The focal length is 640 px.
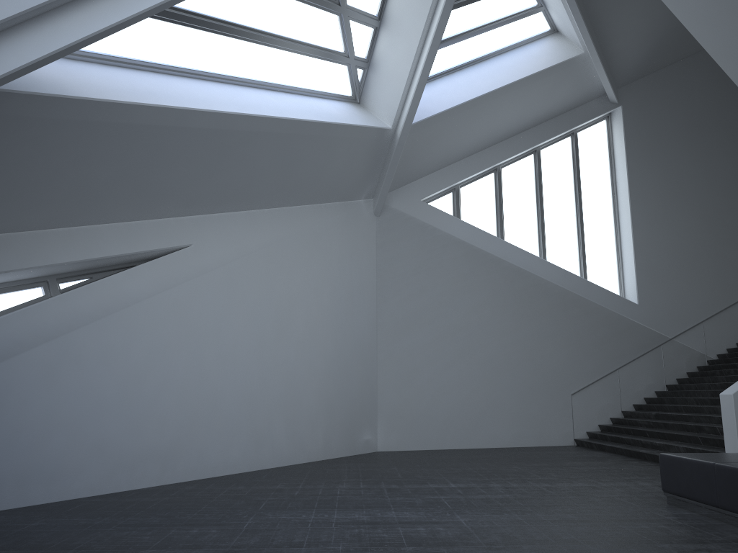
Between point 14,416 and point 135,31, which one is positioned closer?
point 14,416

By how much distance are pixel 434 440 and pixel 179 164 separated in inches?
354

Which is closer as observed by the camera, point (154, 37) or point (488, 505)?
point (488, 505)

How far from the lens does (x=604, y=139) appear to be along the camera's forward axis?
1902 centimetres

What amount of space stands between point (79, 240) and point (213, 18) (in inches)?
150

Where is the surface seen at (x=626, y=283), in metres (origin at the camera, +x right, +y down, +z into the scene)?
(7.28, 0.19, 18.06)

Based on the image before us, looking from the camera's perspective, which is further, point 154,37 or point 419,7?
point 419,7

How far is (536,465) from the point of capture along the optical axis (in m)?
11.6

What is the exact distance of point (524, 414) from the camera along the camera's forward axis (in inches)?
627

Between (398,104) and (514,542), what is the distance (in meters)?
9.94

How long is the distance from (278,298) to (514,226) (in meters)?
8.15

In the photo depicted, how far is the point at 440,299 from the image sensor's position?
51.7 ft

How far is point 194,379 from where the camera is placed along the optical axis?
9903 millimetres

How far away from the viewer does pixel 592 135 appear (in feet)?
62.0

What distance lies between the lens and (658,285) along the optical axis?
58.7 ft

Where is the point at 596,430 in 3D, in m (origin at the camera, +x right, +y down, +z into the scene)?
(5.86, 3.98, 16.46)

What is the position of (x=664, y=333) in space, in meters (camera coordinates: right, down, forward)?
(8.16, 1.56, 17.67)

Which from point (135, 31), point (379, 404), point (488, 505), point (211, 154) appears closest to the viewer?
point (488, 505)

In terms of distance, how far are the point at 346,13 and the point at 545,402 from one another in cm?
1037

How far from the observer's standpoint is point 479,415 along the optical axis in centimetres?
1553

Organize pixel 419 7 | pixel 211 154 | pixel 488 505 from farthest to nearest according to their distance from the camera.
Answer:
pixel 419 7
pixel 211 154
pixel 488 505

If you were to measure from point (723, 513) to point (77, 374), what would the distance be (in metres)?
7.55

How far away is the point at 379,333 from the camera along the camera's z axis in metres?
15.1
